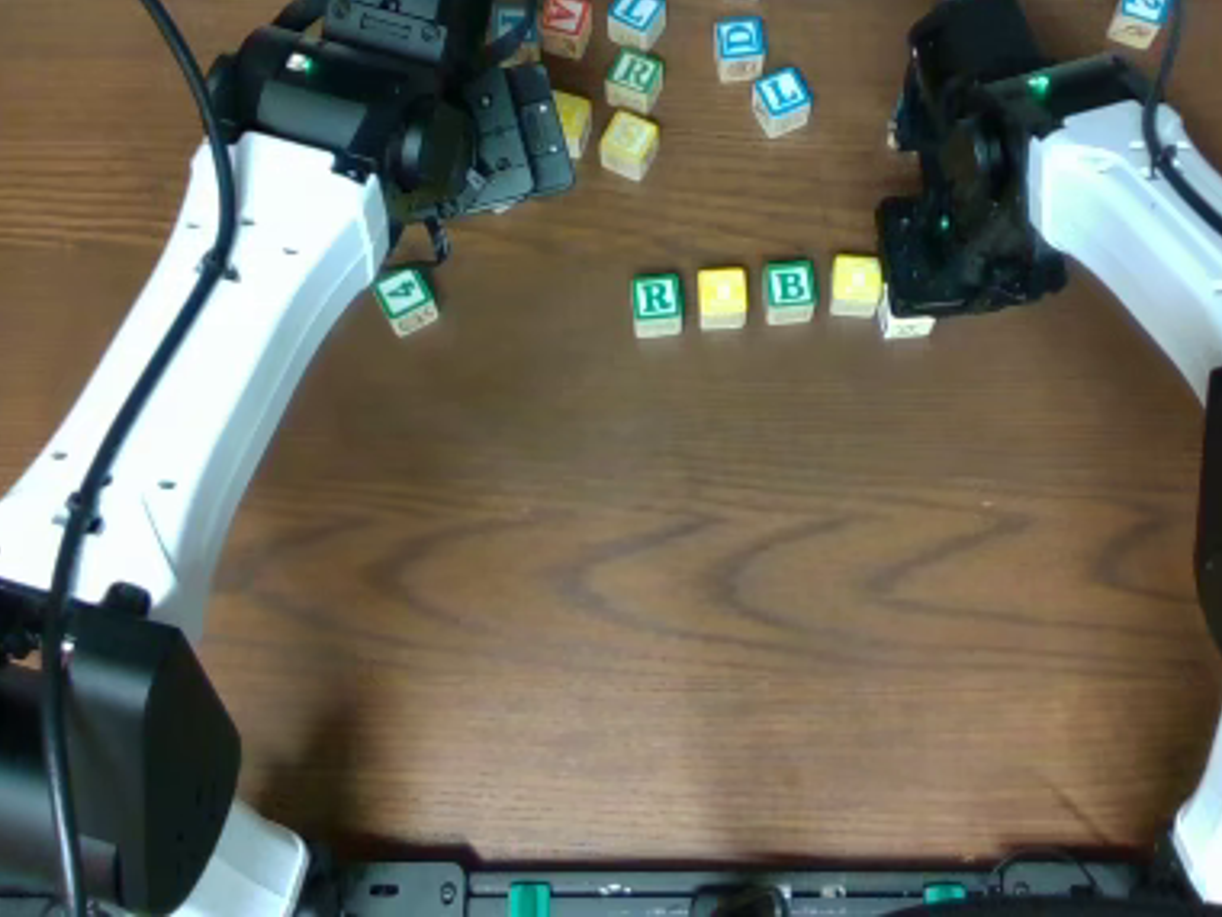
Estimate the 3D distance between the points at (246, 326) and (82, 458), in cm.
6.5
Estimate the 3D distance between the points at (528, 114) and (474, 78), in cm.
3.5
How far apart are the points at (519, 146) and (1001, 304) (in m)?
0.306
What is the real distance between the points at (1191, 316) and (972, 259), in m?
0.244
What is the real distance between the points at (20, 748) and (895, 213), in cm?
54.4
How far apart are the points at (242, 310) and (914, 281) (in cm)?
44.5
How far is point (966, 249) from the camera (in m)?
0.786
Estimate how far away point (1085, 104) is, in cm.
64.8
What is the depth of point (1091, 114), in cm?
64.1
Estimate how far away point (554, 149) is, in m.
0.736
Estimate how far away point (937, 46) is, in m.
0.761
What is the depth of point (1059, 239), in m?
0.651
